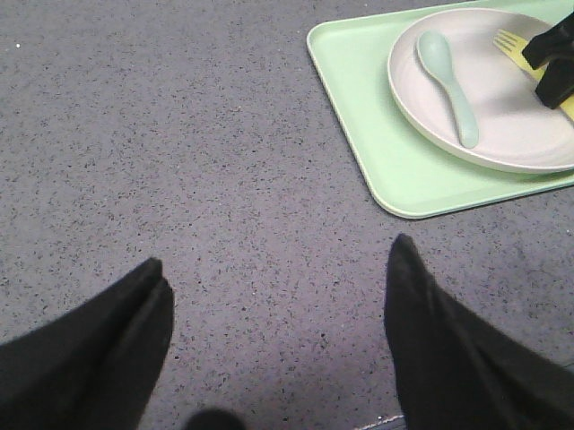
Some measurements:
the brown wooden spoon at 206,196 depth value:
can't see any brown wooden spoon
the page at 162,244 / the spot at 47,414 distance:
not in the image
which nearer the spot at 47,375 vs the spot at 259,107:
the spot at 47,375
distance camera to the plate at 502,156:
16 inches
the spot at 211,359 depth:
12 inches
